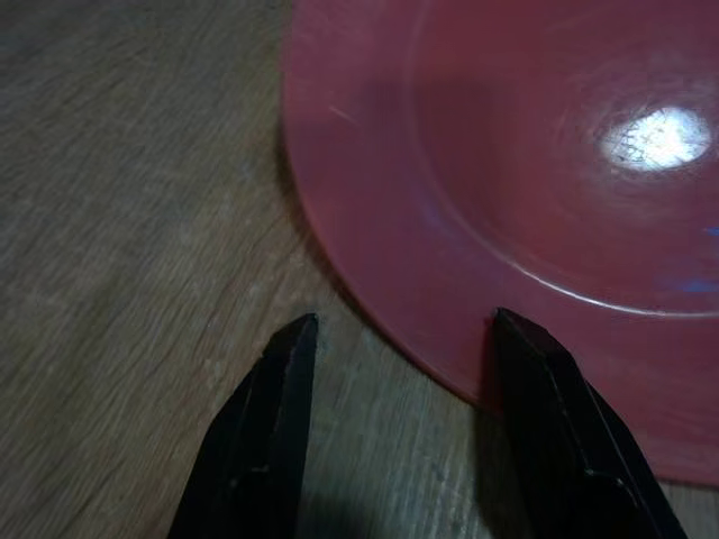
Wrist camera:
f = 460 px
[request] Estimate depth: the pink plate at (529, 168).
[reply] The depth is 11.5 cm.
[request] Tell me the distance between the camera and point (555, 439).
[reply] The camera is 7.5 cm from point (555, 439).
[request] From the camera's point of view, is point (646, 380) more than 6 cm away? Yes or no?
[reply] Yes.
